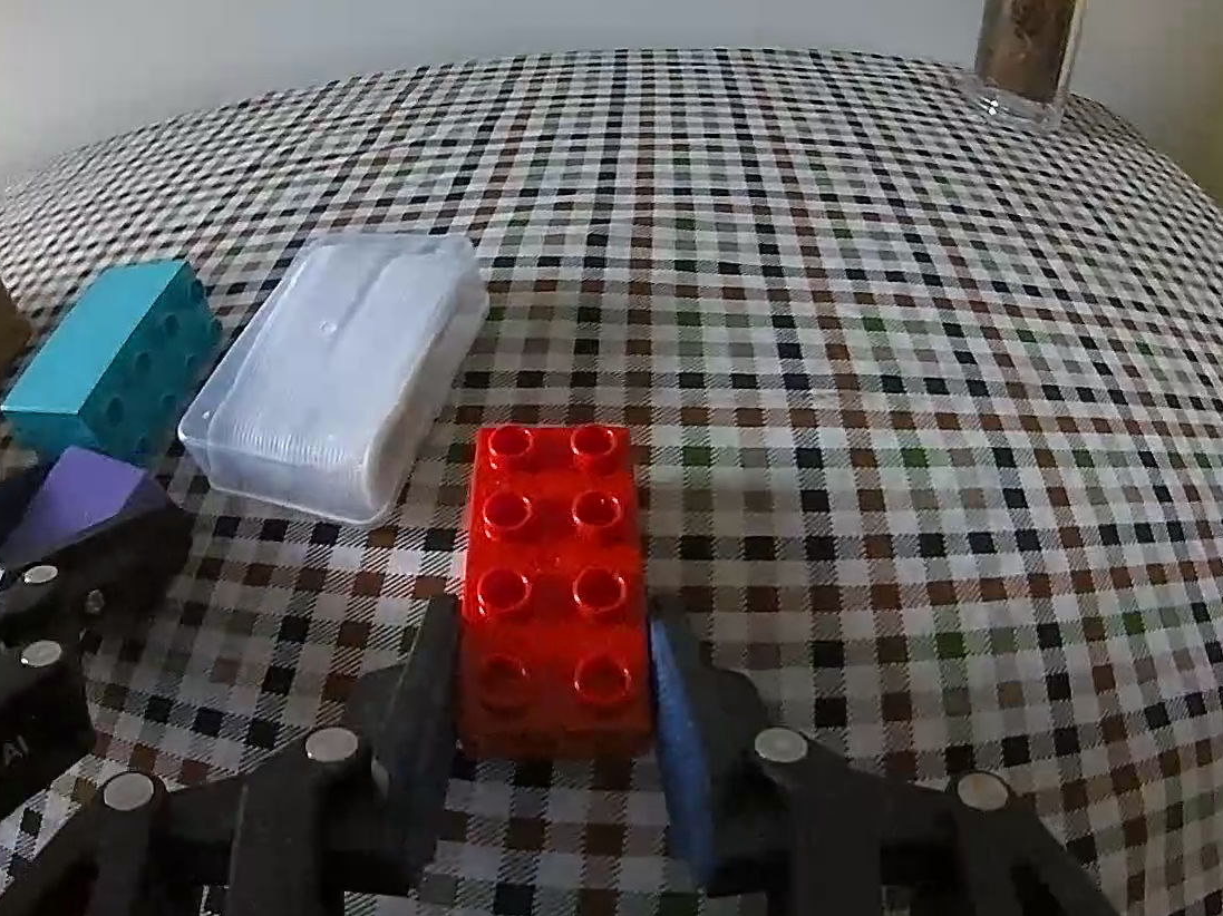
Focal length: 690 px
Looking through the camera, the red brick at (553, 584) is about 11.3 cm away.
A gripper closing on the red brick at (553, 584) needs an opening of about 3.1 cm.
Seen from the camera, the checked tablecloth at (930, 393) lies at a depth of 15.9 cm.
